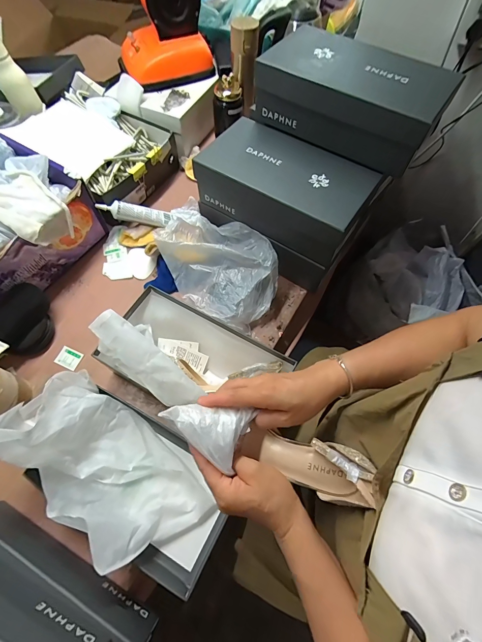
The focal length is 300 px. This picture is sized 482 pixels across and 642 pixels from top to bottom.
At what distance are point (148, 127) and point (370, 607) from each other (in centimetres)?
92.6

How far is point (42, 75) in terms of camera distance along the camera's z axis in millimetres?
897

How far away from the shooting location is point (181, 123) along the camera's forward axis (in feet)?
2.422

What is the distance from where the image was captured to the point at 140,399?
0.556 m

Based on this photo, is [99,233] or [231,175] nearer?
[231,175]

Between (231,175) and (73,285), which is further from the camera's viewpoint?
(73,285)

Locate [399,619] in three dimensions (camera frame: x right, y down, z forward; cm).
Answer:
(10.5, 19.7, 20.1)

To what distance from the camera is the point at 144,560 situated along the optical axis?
43.1cm

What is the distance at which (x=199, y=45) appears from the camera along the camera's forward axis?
0.746 m

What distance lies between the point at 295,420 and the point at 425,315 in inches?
20.40

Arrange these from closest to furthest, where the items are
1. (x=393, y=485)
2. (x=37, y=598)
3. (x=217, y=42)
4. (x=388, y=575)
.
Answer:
(x=388, y=575), (x=393, y=485), (x=37, y=598), (x=217, y=42)

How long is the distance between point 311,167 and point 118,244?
0.440m

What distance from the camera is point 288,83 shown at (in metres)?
0.496

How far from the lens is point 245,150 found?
550 millimetres

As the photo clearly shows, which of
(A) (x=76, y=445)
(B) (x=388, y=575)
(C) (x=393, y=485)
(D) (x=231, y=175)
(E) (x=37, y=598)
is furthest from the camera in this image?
(D) (x=231, y=175)

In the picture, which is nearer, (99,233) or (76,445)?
(76,445)

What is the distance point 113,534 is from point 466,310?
0.537 m

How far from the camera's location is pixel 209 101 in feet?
2.427

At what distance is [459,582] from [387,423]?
0.480 feet

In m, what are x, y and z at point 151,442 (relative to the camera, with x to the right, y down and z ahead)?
(-0.146, 0.199, 0.497)

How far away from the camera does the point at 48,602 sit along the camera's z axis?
0.341 metres

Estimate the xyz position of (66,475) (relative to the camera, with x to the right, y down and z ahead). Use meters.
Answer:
(-0.254, 0.225, 0.443)

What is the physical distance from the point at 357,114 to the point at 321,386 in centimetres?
41.9
